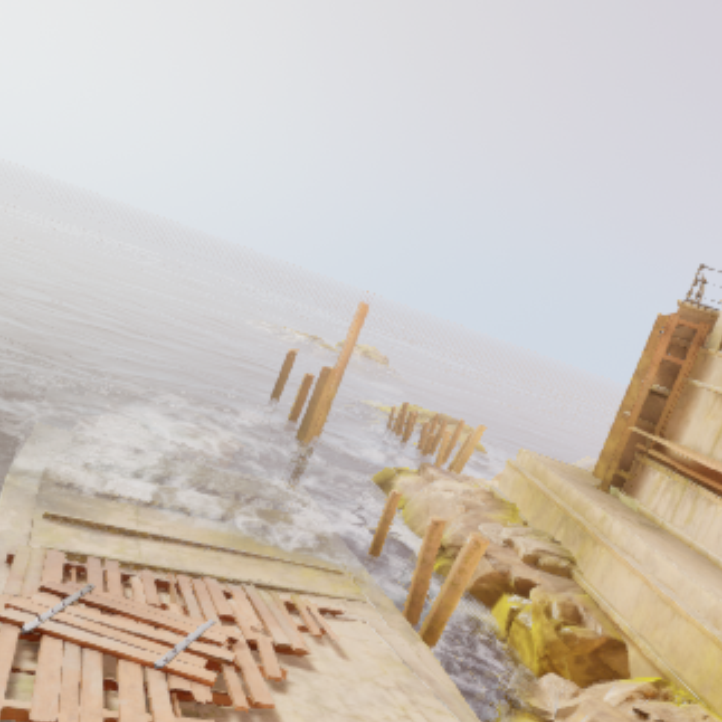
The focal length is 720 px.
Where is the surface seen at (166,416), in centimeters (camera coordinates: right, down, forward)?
(-680, 205, 2505)

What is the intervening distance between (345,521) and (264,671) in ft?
39.6

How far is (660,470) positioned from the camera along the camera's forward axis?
54.6 ft

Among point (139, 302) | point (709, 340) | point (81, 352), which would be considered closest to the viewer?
point (709, 340)

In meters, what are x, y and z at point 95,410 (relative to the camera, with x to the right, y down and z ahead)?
(-8.49, 1.66, 22.90)

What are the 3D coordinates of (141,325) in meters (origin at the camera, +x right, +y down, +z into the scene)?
(-12.96, -1.94, 42.67)

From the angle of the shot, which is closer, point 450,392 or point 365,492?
point 365,492

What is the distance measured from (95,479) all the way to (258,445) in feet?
34.9

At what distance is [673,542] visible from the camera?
14647 millimetres

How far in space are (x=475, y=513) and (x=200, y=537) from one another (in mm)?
7011

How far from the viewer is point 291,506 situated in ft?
58.5

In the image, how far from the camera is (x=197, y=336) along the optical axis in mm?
46141

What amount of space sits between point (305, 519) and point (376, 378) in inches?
1525

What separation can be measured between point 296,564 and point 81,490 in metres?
4.48

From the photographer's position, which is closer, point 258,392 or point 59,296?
point 258,392

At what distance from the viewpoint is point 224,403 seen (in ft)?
99.1

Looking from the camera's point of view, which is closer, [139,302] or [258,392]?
[258,392]

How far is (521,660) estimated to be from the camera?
13347mm

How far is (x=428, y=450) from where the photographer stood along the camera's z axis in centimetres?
2811

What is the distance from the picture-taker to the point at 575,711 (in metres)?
10.7

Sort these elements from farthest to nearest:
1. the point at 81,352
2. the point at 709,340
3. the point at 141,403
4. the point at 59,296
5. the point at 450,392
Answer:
1. the point at 450,392
2. the point at 59,296
3. the point at 81,352
4. the point at 141,403
5. the point at 709,340

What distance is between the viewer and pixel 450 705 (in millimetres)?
9526

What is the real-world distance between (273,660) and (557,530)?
9.46m
